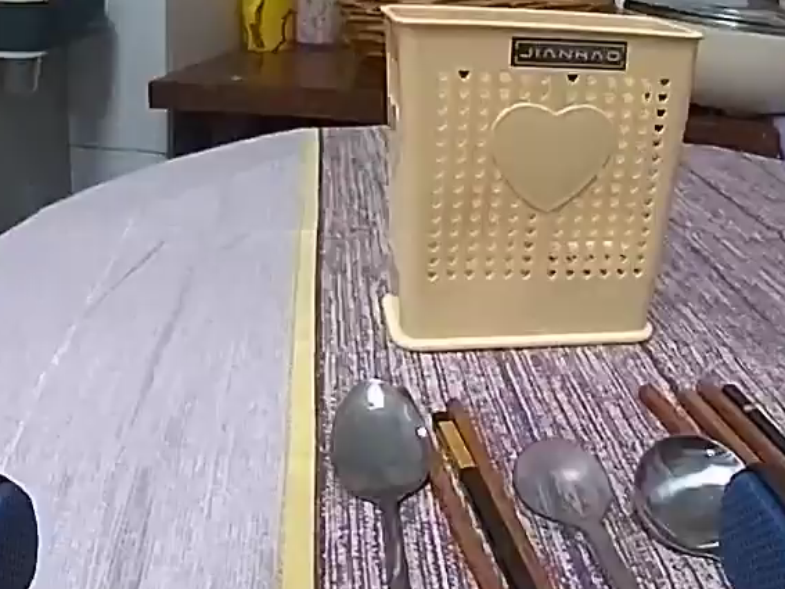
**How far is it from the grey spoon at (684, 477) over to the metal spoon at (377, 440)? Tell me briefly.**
Best guess: 110 mm.

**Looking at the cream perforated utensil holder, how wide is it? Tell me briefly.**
That'd be about 133 mm.

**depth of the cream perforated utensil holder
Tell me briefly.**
Somewhere near 367 mm.

